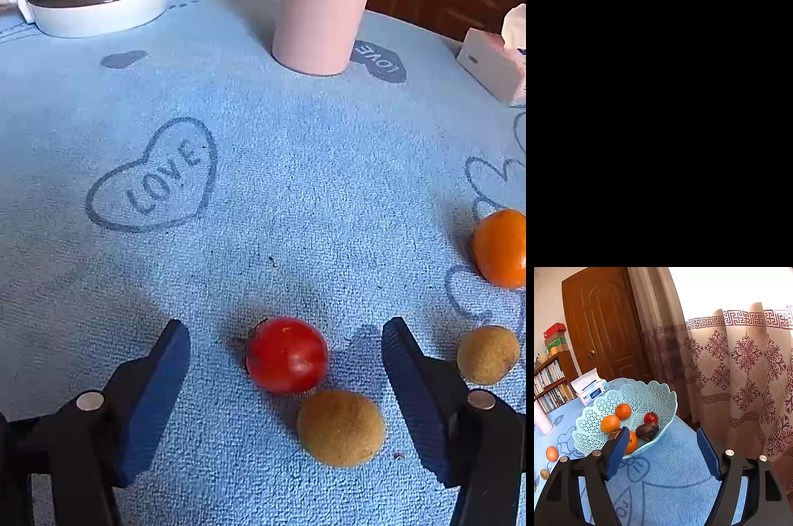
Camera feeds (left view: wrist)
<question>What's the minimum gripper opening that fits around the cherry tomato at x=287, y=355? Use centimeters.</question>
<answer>approx. 2.7 centimeters</answer>
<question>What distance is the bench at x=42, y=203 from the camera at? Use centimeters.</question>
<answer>approx. 15.3 centimeters</answer>
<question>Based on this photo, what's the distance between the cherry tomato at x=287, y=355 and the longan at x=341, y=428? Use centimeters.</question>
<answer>approx. 2.9 centimeters</answer>
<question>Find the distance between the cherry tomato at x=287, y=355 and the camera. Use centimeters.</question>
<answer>approx. 11.4 centimeters</answer>
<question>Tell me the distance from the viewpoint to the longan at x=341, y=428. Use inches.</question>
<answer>approx. 4.0 inches</answer>
